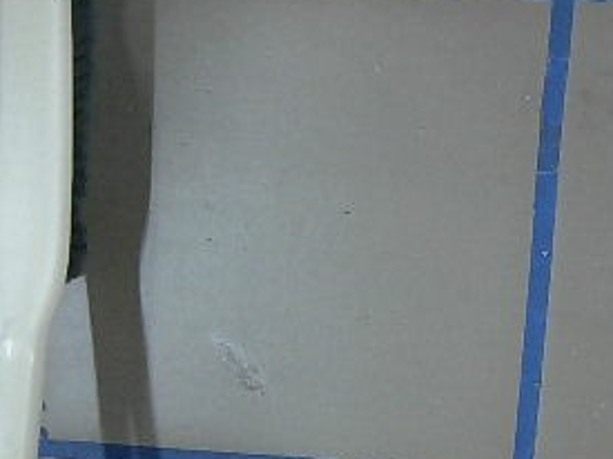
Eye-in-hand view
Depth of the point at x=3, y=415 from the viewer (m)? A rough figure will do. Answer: 0.47 m.
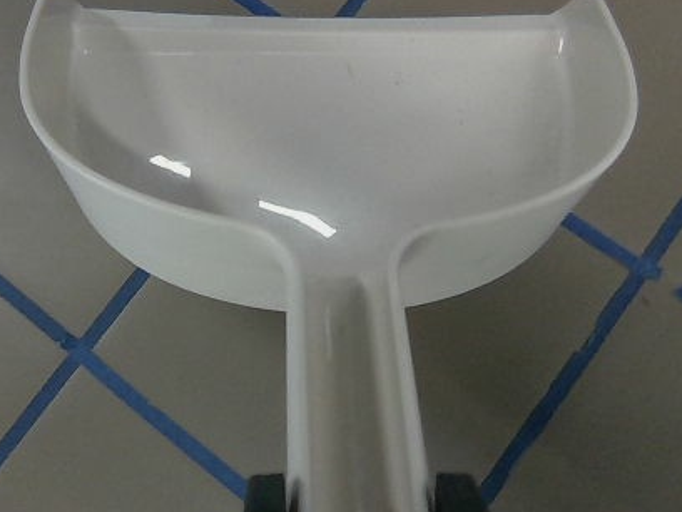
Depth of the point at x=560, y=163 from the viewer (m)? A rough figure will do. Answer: 0.28 m.
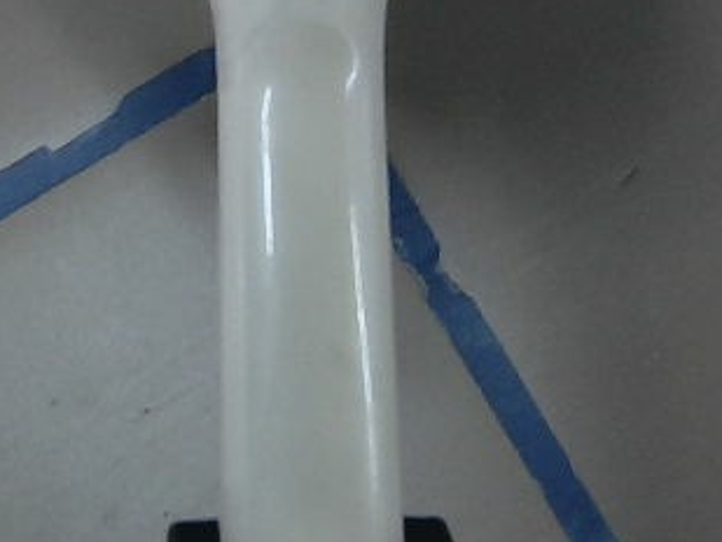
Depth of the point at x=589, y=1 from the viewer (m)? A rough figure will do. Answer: 0.25 m.
